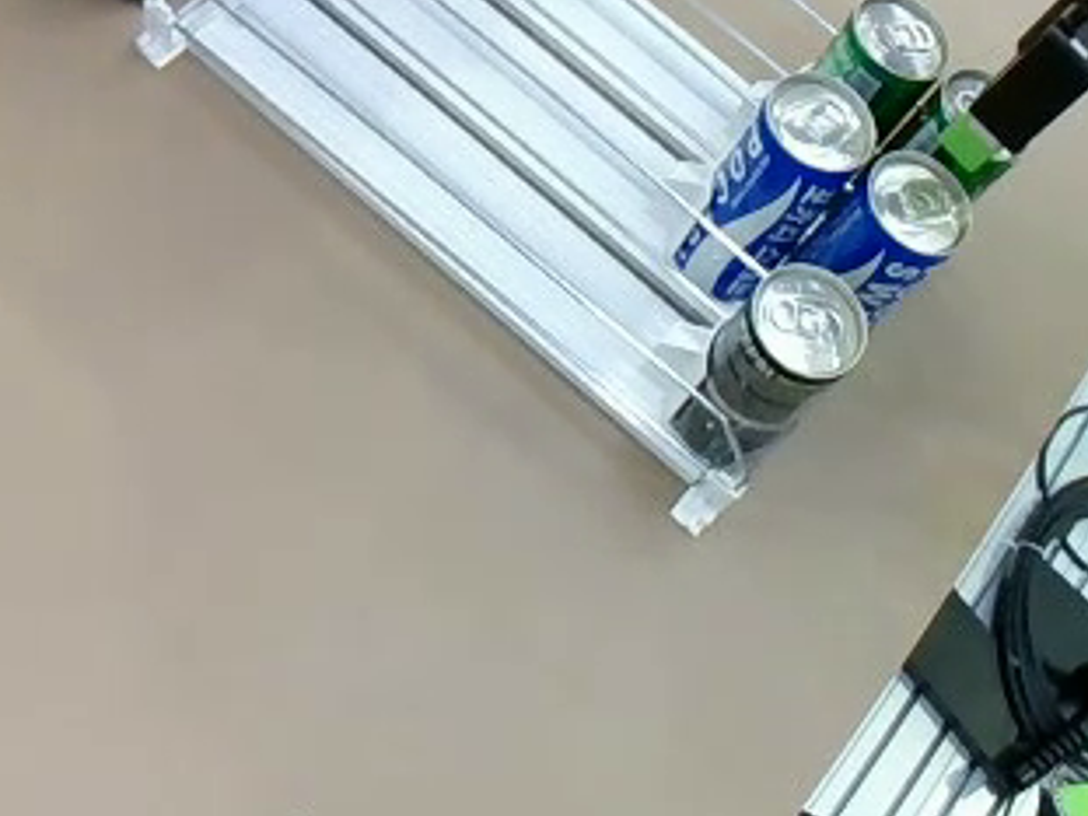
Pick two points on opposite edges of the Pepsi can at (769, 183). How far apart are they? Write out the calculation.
Real span ≈ 5.1 cm
Opposite edges: (728, 151), (816, 221)
Span in the image = sqrt((816 - 728)^2 + (221 - 151)^2) = 112 px
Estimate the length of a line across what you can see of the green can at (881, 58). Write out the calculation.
Real span ≈ 4.9 cm
Opposite edges: (843, 29), (926, 93)
Span in the image = sqrt((926 - 843)^2 + (93 - 29)^2) = 105 px
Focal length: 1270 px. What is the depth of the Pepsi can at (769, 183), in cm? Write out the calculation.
Distance = focal length * real span / span in the image = 1270 * 5.1 / 112 = 57.8 cm
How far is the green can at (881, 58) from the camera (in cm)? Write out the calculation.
Distance = focal length * real span / span in the image = 1270 * 4.9 / 105 = 59.3 cm
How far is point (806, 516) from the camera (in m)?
0.631
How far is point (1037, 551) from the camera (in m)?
0.822
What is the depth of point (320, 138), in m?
0.614
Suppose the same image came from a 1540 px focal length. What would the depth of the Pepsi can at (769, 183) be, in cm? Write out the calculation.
Distance = focal length * real span / span in the image = 1540 * 5.1 / 112 = 70.1 cm
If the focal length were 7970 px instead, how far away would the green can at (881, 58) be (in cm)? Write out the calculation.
Distance = focal length * real span / span in the image = 7970 * 4.9 / 105 = 371.9 cm
